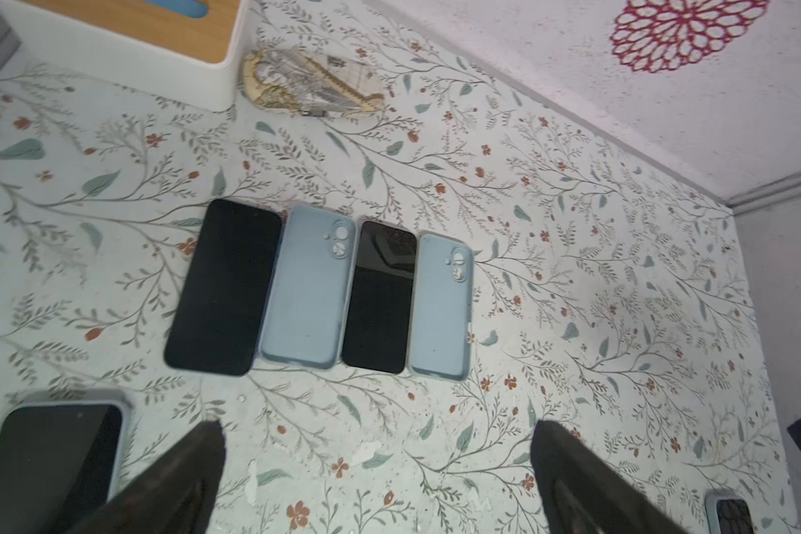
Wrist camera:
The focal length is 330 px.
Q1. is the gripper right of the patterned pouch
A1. yep

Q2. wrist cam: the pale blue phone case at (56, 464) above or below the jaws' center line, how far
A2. down by 5.4 inches

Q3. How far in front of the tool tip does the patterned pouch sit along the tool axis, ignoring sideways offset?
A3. approximately 13.3 inches

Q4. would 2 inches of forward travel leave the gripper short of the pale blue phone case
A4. yep

